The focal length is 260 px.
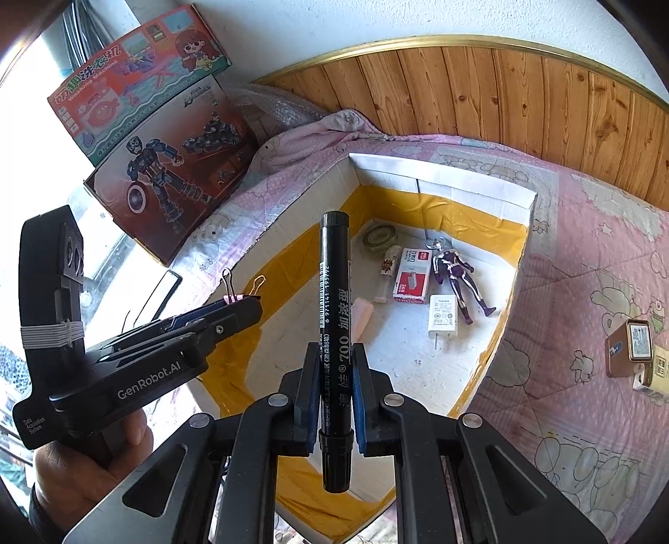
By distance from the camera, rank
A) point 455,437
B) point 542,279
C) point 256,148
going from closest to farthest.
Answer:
point 455,437
point 542,279
point 256,148

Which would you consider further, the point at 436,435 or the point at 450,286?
the point at 450,286

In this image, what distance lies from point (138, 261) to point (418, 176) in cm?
90.5

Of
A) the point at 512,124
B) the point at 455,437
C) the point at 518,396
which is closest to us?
the point at 455,437

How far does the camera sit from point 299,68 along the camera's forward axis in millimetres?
457

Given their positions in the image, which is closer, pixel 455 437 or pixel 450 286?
pixel 455 437

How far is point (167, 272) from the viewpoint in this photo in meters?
0.55

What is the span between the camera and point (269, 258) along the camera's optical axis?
0.27 m

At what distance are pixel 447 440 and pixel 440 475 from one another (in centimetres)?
1.9

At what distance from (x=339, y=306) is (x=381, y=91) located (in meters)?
0.54

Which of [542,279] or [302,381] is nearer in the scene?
[302,381]

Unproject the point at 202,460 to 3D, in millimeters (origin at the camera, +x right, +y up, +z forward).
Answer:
(-36, -48, 51)

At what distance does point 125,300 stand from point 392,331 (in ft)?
2.57

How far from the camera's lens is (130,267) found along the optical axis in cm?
72.5

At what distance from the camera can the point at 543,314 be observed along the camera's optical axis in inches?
8.43

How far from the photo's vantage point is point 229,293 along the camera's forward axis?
226mm

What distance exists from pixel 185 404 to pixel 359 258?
341mm

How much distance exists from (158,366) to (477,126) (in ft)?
1.88

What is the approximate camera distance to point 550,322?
0.673 ft

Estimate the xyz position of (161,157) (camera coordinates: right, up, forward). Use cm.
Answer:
(-42.3, 30.9, 46.9)

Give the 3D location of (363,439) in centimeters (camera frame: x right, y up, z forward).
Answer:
(0.9, -4.8, 6.8)

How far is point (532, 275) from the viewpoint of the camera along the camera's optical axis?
0.24 m

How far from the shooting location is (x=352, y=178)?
1.008 feet
